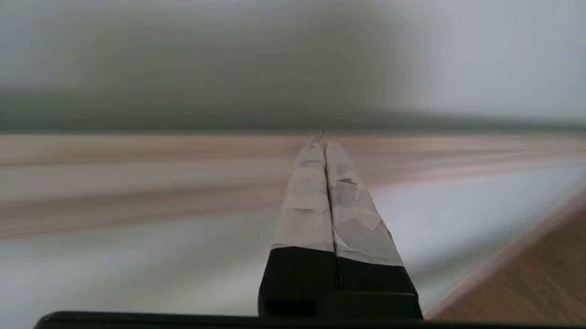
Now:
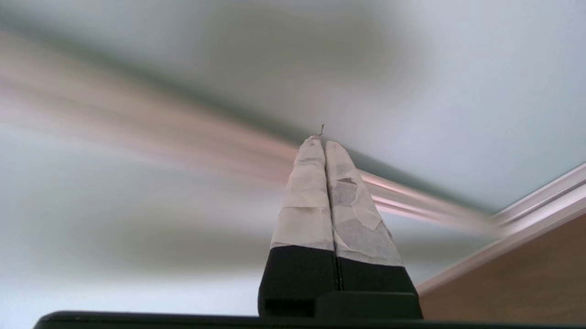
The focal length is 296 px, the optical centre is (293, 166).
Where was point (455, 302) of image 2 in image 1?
[515, 291]
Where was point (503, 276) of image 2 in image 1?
[566, 253]
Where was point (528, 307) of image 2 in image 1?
out of view
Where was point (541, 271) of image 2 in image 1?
out of view
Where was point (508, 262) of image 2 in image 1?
[567, 235]
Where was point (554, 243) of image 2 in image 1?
out of view
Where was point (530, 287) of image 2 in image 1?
out of view
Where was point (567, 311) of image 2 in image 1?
out of view
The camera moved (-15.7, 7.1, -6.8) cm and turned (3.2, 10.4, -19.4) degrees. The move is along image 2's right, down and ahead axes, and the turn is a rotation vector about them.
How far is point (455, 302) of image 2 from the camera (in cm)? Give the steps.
Same point in image 1: (515, 291)
Lens distortion: small
Corrected for the turn = (515, 291) rotated by (-3.2, -10.4, 19.4) degrees = (396, 352)
Disparity in x = 396 - 455 = -59 px
Pixels from centre = 396 - 293 = 103 px
Depth = (focal length · move right - pixels from centre · move ahead) / disparity = (296 · (-15.7) - 103 · (-6.8)) / (-59) = (-4647.2 - (-700.4)) / (-59) = -3946.8 / (-59) = 66.9 cm
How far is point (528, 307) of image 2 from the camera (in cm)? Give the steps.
Same point in image 1: out of view, so can't triangulate
Depth by eye ≈ 57.1 cm
